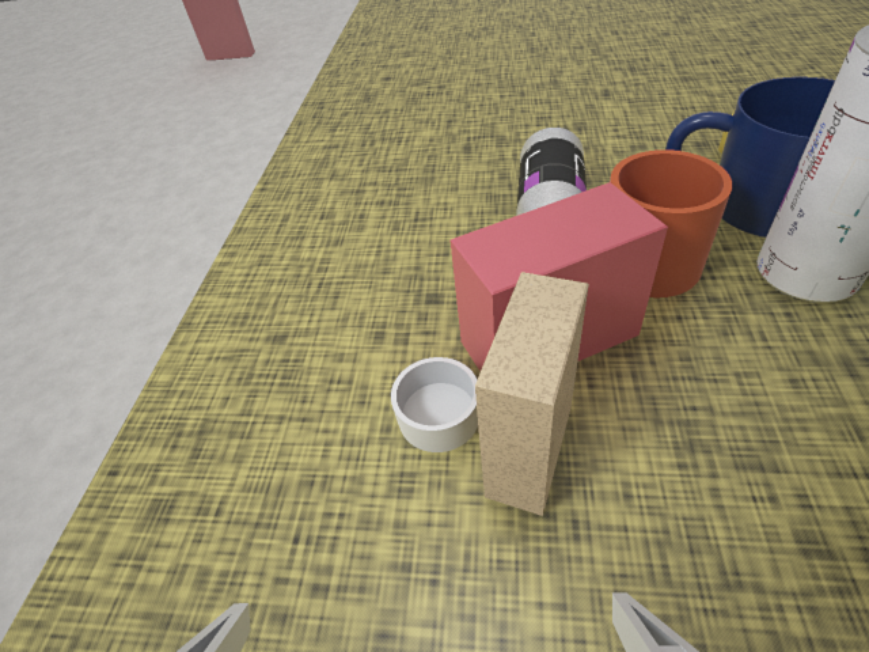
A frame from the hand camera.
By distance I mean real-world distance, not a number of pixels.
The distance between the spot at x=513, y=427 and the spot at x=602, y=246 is 9.8 centimeters.
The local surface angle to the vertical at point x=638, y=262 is 0°.
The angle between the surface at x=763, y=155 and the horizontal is 89°.
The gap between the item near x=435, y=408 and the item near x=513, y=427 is 1.4 centimeters.
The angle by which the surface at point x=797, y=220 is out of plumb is 0°.
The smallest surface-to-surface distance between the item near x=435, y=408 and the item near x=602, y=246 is 1.0 centimeters.
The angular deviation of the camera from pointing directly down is 43°.
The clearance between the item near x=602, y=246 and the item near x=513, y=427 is 0.5 centimeters.
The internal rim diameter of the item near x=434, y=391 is 3.8 centimeters.
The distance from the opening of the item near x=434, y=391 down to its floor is 1.8 centimeters.
